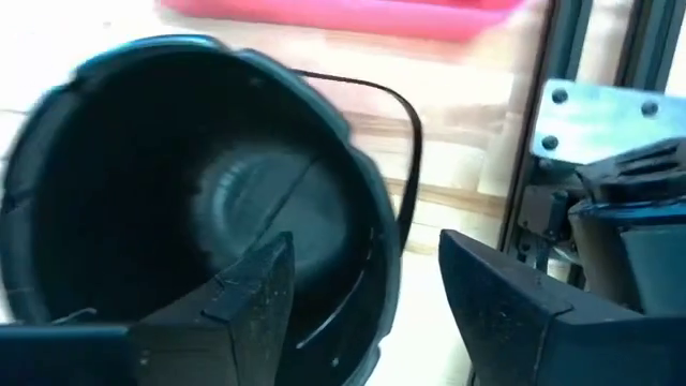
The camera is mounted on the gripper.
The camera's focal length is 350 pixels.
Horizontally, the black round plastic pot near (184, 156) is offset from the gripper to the left.
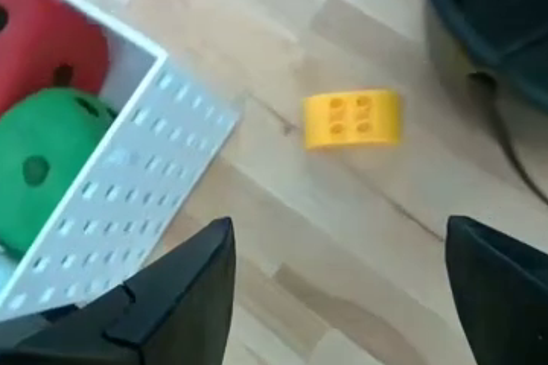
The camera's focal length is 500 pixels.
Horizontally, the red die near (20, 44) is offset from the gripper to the left.
